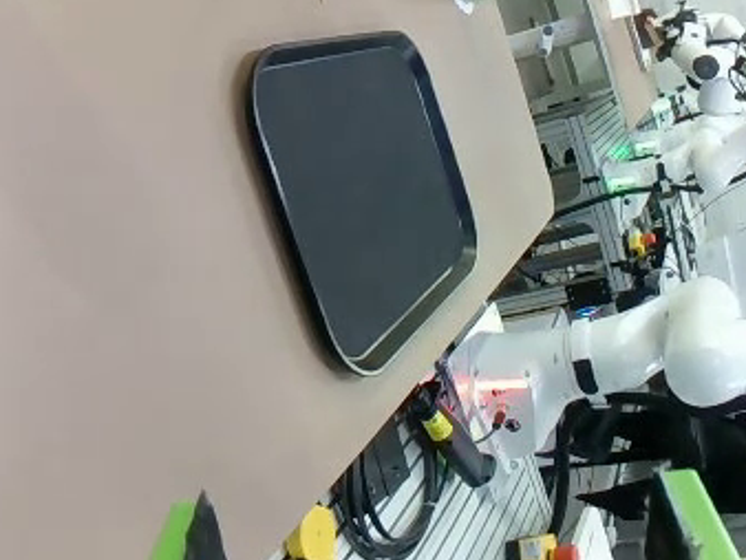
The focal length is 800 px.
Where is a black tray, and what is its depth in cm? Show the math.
Position in the image: (356, 157)
Opposite edges: (318, 41), (415, 330)
Apparent span = √((415 − 318)² + (330 − 41)²) = 305 px
Actual span ≈ 26.1 cm
Distance from the camera = focal length × actual span / apparent span = 800 × 26.1 / 305 = 68.5 cm
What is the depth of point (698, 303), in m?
1.051
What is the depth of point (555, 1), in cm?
374.8
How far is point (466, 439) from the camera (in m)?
1.001
